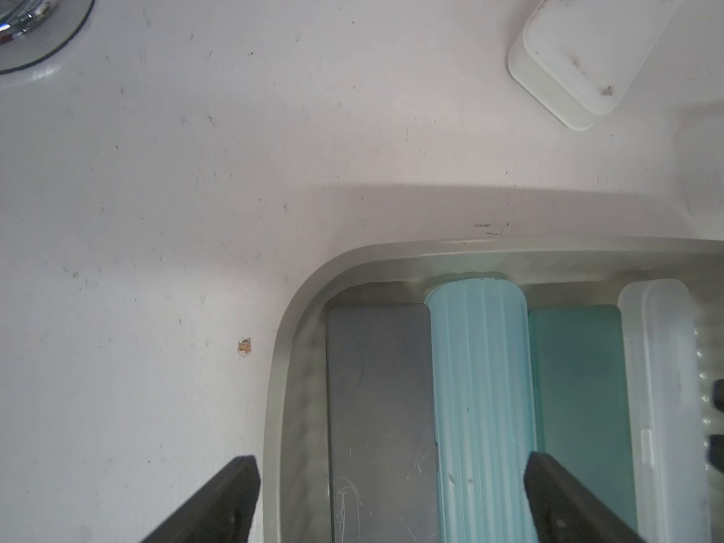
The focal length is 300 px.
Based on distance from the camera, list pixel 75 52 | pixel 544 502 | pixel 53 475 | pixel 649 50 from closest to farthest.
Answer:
pixel 544 502
pixel 53 475
pixel 75 52
pixel 649 50

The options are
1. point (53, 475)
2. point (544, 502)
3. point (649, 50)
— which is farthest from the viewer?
point (649, 50)

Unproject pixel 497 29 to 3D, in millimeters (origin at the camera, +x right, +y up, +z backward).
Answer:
(112, 188, -256)

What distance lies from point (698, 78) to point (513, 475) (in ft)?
1.21

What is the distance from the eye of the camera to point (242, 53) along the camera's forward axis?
230 millimetres

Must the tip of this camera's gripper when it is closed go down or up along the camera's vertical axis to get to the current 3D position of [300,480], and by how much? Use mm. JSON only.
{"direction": "down", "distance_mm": 71}

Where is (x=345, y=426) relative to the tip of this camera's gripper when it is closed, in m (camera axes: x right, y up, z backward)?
(-0.011, -0.038, -0.094)

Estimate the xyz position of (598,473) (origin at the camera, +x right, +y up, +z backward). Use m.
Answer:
(0.161, -0.129, -0.200)

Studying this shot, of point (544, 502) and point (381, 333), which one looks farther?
point (381, 333)

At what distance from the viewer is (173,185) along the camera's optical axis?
0.21 metres

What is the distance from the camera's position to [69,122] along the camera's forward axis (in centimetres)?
21.1

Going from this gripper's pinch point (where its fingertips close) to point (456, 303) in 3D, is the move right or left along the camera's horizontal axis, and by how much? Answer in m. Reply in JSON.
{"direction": "right", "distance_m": 0.063}

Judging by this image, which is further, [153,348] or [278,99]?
[278,99]

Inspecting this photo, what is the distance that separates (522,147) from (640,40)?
11.7 centimetres

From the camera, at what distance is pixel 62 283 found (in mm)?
202

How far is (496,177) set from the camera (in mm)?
246

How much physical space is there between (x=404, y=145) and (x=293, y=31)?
0.12 m

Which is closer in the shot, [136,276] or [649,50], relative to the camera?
[136,276]

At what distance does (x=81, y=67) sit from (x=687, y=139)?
48.8 centimetres

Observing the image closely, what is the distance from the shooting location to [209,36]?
228 mm

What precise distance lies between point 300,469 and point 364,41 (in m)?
0.29

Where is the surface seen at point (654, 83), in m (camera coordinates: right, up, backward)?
(0.260, 0.158, -0.272)

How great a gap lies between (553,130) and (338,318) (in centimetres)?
23.2

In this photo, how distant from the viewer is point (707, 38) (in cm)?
28.3

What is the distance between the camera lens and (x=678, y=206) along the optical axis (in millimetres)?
265

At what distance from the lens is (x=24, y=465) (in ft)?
0.63

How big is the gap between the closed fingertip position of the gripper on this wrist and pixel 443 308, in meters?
0.13
